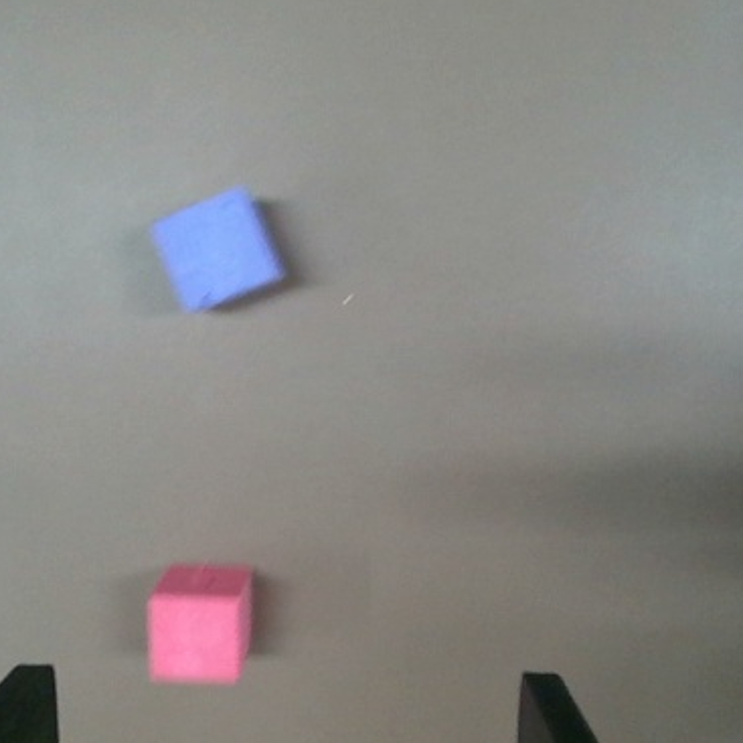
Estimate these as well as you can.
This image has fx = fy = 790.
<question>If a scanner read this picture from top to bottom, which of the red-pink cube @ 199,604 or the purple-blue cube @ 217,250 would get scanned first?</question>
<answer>the purple-blue cube</answer>
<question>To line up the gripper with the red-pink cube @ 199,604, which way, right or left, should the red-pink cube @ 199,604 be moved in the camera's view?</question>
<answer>right</answer>
